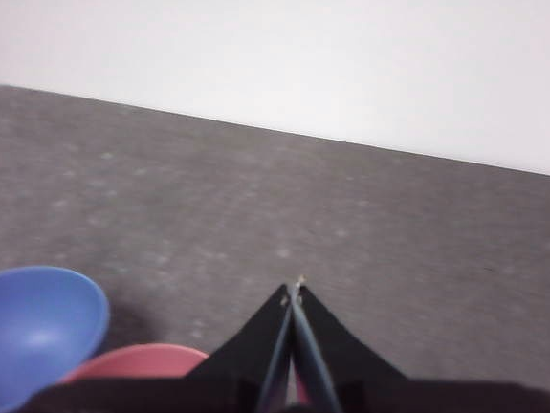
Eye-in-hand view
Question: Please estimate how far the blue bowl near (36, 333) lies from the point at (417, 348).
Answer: My estimate is 364 mm.

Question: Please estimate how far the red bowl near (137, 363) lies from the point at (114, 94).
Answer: My estimate is 699 mm.

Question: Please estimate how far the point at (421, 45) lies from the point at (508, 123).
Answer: My estimate is 200 mm.

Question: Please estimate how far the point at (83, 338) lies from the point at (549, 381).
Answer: My estimate is 434 mm.

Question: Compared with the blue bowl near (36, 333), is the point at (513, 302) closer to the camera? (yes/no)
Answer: No

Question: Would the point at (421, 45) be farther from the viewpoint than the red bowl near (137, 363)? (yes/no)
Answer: Yes

